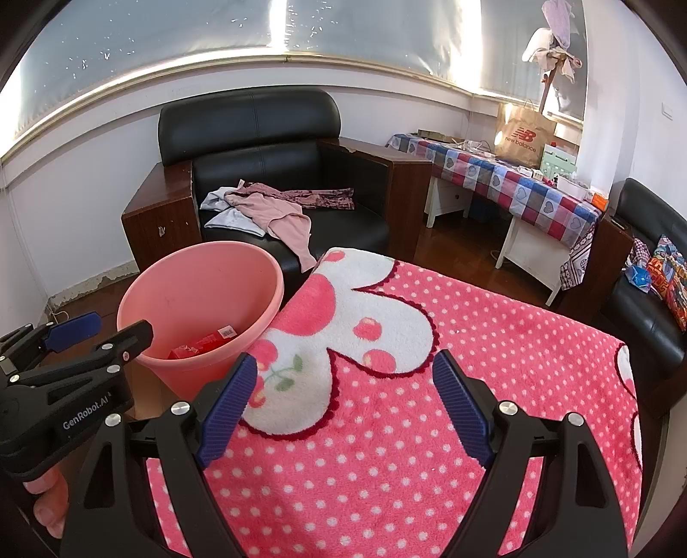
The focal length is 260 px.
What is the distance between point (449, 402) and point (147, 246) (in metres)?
0.639

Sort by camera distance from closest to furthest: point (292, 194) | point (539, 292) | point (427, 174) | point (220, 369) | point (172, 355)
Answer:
point (220, 369) → point (172, 355) → point (427, 174) → point (292, 194) → point (539, 292)

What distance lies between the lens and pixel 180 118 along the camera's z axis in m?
0.741

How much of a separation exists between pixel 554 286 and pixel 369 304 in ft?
3.975

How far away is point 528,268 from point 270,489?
1.416 metres

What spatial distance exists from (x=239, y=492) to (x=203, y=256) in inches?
12.89

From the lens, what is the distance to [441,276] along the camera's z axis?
1.124 ft

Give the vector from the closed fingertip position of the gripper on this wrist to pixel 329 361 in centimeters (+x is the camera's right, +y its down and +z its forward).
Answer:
(-1.6, 4.1, 12.5)

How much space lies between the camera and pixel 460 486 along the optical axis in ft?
0.507

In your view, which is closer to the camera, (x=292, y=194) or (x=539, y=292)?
(x=292, y=194)

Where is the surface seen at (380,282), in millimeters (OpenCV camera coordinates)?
(46, -1, 344)

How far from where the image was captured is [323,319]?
0.297 meters

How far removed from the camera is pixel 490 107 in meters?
1.489

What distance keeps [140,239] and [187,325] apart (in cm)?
26.7

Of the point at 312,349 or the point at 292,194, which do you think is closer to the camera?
the point at 312,349

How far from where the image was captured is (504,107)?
45.23 inches

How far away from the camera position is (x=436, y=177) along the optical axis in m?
1.399

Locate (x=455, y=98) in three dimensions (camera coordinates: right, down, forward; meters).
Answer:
(0.837, -1.399, 1.513)

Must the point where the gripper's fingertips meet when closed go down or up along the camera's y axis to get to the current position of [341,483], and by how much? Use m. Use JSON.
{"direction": "down", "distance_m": 0.118}

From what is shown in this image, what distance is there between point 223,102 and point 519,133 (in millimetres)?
1558

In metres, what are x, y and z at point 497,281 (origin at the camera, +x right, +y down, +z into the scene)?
(0.785, -0.009, 1.201)

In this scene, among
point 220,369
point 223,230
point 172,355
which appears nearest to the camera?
point 220,369

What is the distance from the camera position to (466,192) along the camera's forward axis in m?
1.615

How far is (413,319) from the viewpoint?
30.3 cm

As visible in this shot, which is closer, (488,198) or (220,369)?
(220,369)

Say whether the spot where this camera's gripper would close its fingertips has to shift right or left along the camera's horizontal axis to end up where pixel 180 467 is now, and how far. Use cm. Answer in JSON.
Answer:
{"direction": "left", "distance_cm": 4.3}

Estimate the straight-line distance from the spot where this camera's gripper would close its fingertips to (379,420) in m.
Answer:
0.119
